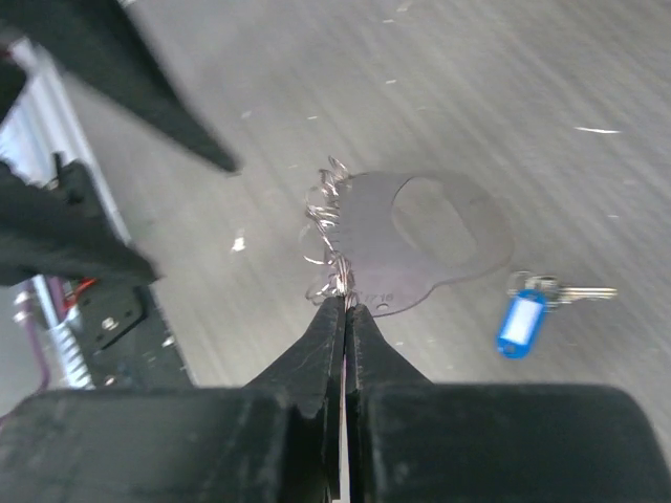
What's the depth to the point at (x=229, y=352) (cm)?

38.8 centimetres

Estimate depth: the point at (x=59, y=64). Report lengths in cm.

12.4 centimetres

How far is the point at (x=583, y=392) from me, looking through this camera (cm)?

3.4 centimetres

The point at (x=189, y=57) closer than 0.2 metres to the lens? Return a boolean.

false

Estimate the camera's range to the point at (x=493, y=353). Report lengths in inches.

12.0 inches

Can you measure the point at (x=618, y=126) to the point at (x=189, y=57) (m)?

0.391 metres

